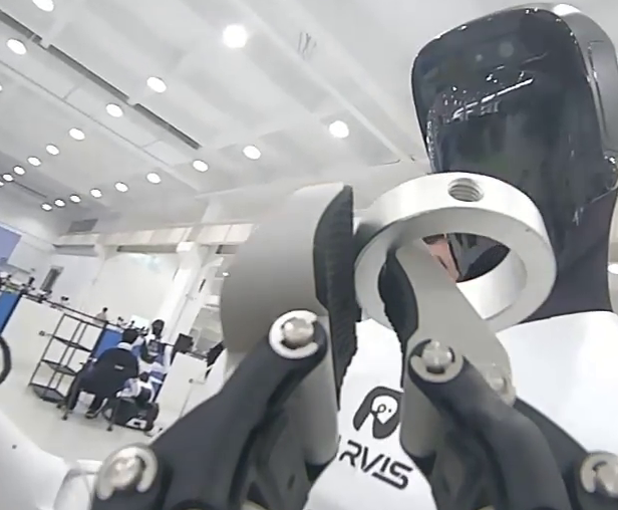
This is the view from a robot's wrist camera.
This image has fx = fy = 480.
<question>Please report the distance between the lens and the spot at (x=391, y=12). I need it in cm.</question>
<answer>464.6</answer>
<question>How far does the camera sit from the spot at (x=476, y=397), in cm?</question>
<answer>7.8</answer>
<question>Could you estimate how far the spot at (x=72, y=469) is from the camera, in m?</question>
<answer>0.590</answer>
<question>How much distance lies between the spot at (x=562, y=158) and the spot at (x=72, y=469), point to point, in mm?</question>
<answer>620</answer>
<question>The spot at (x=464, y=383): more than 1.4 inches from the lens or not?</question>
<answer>Yes.</answer>
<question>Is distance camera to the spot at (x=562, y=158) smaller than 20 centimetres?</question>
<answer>No.</answer>
